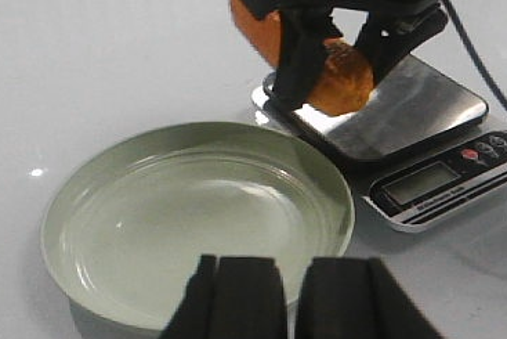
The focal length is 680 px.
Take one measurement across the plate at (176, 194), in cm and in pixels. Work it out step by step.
Physical span ≈ 19.4 cm
Opposite edges: (44, 252), (348, 191)
Span in the image = √((348 - 44)² + (252 - 191)²) = 310 px
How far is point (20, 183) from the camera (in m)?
0.51
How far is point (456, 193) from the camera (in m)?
0.46
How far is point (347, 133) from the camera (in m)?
0.49
